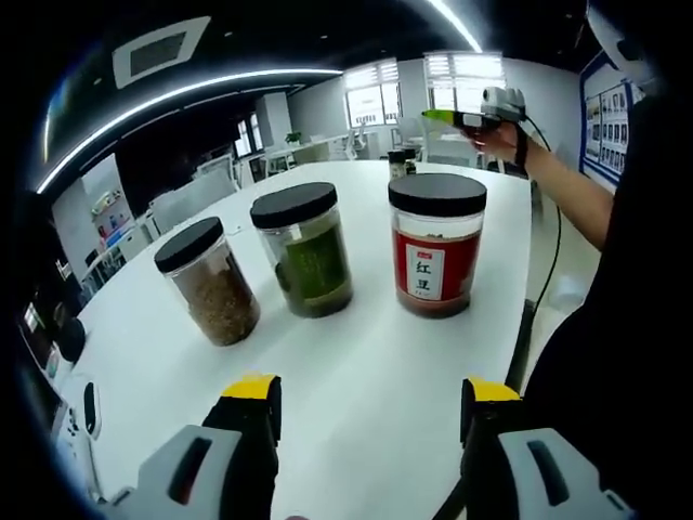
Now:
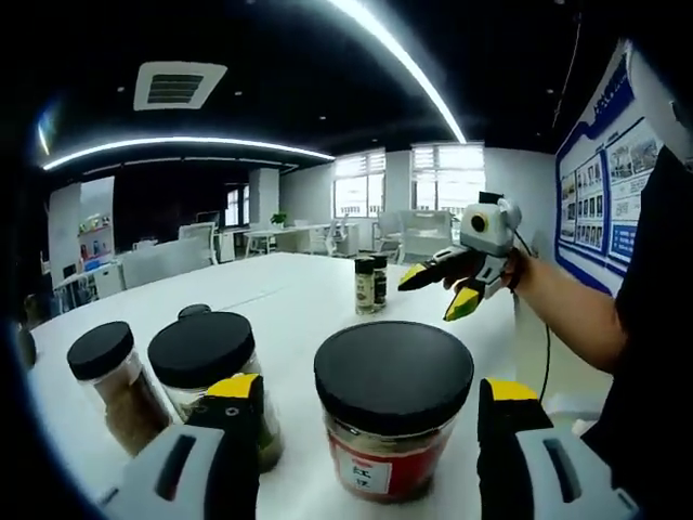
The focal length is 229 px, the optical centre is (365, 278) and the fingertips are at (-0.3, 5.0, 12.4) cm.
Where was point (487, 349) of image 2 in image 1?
[505, 229]
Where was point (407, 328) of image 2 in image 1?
[444, 176]
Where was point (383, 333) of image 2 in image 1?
[428, 174]
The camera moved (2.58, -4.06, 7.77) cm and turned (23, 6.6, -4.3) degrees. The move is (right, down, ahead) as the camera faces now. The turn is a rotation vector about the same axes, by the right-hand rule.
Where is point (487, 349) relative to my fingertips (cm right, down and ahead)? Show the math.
Same point in image 1: (505, 229)
Lens distortion: too large to triangulate
Depth ~ 30.5 cm
Right of the camera ~ 18.9 cm
Down from the camera ~ 11.0 cm
From the fingertips = (right, down, depth) - fingertips = (18.9, 11.0, 30.5) - (-0.3, 5.0, 12.4) = (19.2, 6.0, 18.1) cm
Would closing now pinch that exact spot? no
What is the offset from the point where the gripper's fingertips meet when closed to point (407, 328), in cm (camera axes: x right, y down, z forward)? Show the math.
Same point in image 1: (444, 176)
Lens distortion: too large to triangulate
Depth ~ 13.8 cm
Right of the camera ~ 2.6 cm
Down from the camera ~ 3.2 cm
From the fingertips = (right, down, depth) - fingertips = (2.6, 3.2, 13.8) - (-0.3, 5.0, 12.4) = (2.9, -1.8, 1.4) cm
Would closing now pinch that exact spot? no
